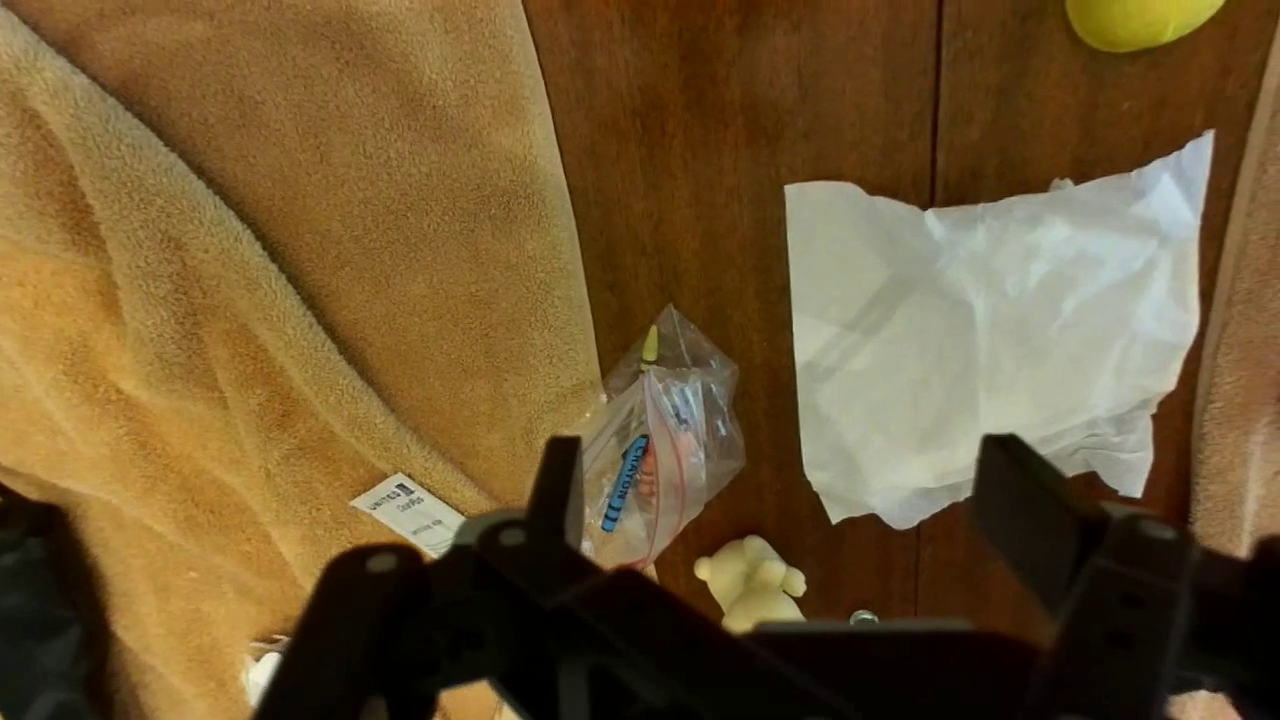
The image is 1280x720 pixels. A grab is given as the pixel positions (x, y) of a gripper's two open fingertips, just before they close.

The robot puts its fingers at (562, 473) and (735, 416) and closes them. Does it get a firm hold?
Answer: Yes

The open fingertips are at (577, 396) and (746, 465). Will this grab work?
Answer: No

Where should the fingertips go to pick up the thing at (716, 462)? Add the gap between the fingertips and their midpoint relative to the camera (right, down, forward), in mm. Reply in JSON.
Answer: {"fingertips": [[574, 414], [735, 490]], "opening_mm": 88, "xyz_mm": [6, 42, 350]}

